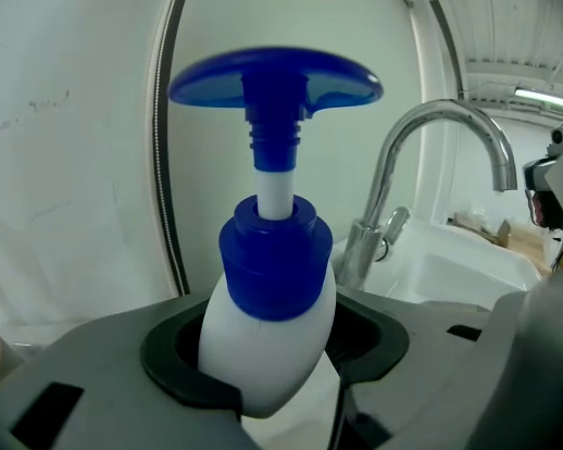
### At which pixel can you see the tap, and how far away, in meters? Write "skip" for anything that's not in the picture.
<378, 184>, 0.179 m

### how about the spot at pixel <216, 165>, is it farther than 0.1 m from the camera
Yep.

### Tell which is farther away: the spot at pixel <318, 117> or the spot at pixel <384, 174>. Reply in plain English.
The spot at pixel <318, 117> is the more distant one.

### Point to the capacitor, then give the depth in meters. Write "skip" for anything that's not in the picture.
skip

